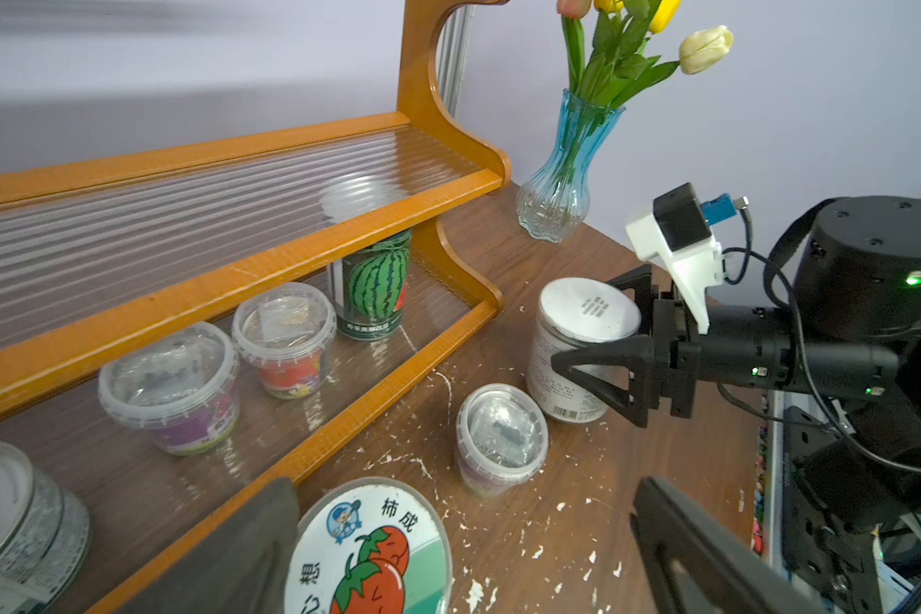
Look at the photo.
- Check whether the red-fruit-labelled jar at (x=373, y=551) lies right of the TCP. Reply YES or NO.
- NO.
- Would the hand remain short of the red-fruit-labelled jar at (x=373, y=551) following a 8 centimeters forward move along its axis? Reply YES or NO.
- NO.
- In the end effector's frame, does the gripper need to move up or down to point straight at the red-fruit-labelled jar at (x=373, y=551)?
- Down.
